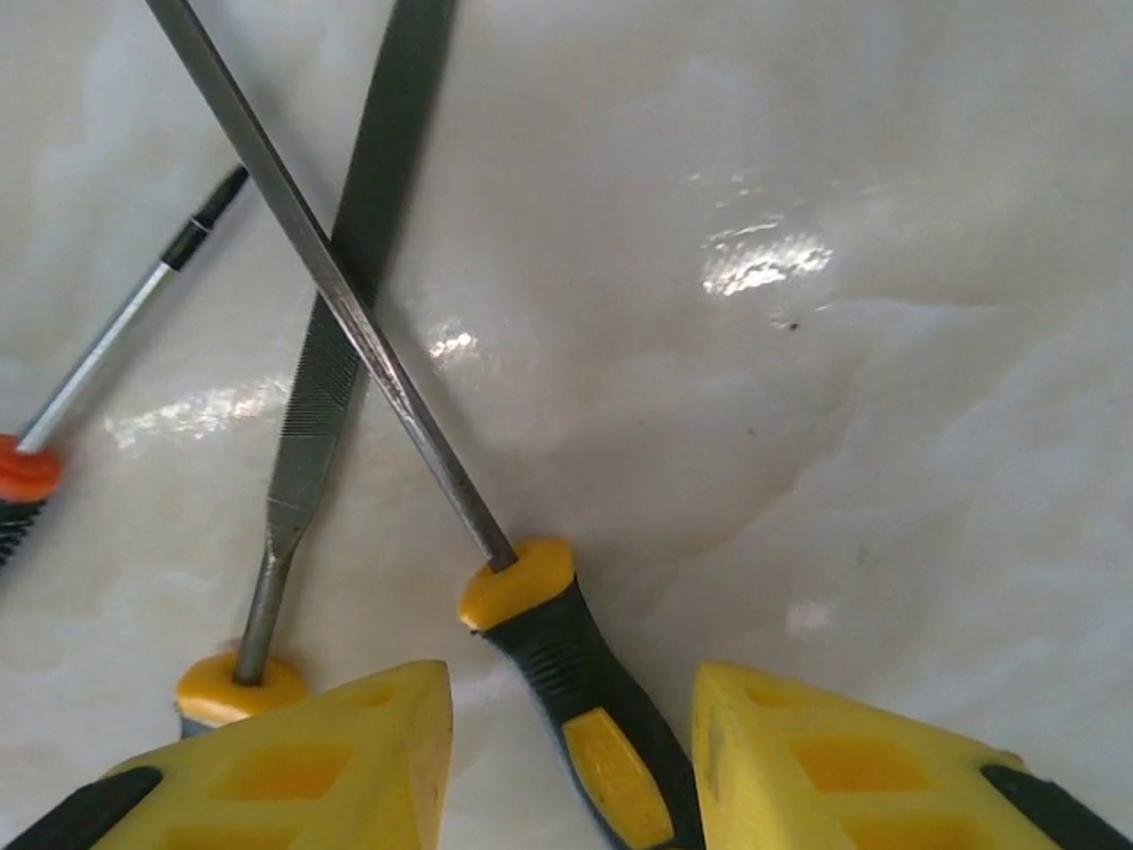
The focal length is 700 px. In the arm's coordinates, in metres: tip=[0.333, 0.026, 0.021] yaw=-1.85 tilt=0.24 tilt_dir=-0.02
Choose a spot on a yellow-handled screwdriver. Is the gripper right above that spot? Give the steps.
Yellow-handled screwdriver: pixel (631, 769)
Where the gripper would land: (573, 678)
Error right in the picture ~ 0.008 m
Error up in the picture ~ -0.011 m
Picture right, in the arm's axes = (cos(yaw), sin(yaw)) = (cos(-1.85), sin(-1.85)) = (-0.276, -0.961)
Picture up, in the arm's axes = (-sin(yaw), cos(yaw)) = (0.961, -0.276)
Move = error right * picture right + error up * picture up = 0.008 * (-0.276, -0.961) + (-0.011) * (0.961, -0.276) = (-0.013, -0.005) m
Target = tip + move = (0.333, 0.026) + (-0.013, -0.005) = (0.320, 0.021) m
Distance to move = sqrt((-0.013)**2 + (-0.005)**2) = 0.014 m
Lined up (within 0.02 m)? 0.014 < 0.02, so yes
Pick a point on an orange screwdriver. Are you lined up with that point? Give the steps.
Orange screwdriver: pixel (29, 464)
Where the gripper would land: (573, 678)
Error right in the picture ~ -0.074 m
Error up in the picture ~ 0.031 m
Picture right, in the arm's axes = (cos(yaw), sin(yaw)) = (cos(-1.85), sin(-1.85)) = (-0.276, -0.961)
Picture up, in the arm's axes = (-sin(yaw), cos(yaw)) = (0.961, -0.276)
Move = error right * picture right + error up * picture up = -0.074 * (-0.276, -0.961) + 0.031 * (0.961, -0.276) = (0.050, 0.063) m
Target = tip + move = (0.333, 0.026) + (0.050, 0.063) = (0.383, 0.089) m
Distance to move = sqrt(0.050**2 + 0.063**2) = 0.080 m
Lined up (within 0.02 m)? 0.080 >= 0.02, so no
